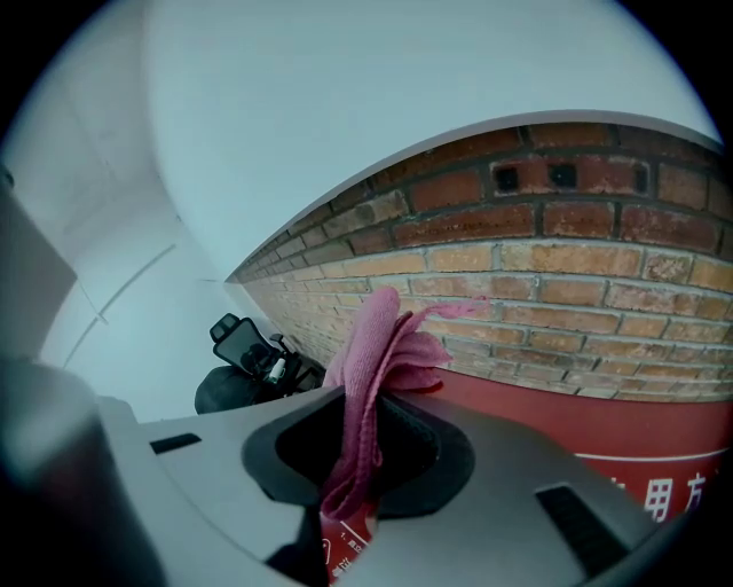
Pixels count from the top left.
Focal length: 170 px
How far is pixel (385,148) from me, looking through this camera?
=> 10.9 centimetres from the camera.
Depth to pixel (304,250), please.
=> It's 54.5 centimetres away.
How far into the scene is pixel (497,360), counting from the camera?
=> Pixel (497,360) sits about 35.3 centimetres away.
